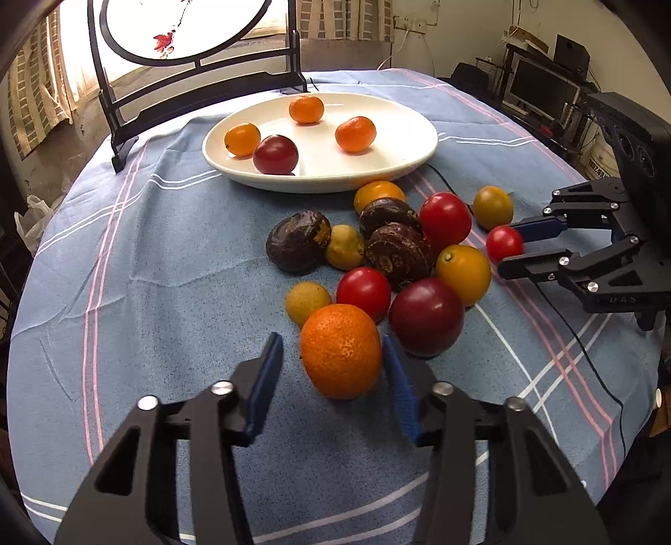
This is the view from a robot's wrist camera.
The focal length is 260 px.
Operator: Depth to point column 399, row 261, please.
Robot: Roughly 13.7 cm.
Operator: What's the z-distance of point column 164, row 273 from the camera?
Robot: Roughly 15.9 cm.
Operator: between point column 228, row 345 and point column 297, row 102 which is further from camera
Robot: Point column 297, row 102.
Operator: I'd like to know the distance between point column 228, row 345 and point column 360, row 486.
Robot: Roughly 10.3 cm.
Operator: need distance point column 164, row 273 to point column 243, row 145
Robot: Roughly 14.7 cm.
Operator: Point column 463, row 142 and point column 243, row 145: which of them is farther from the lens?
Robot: Point column 463, row 142.
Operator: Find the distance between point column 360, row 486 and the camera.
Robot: Roughly 8.9 cm.
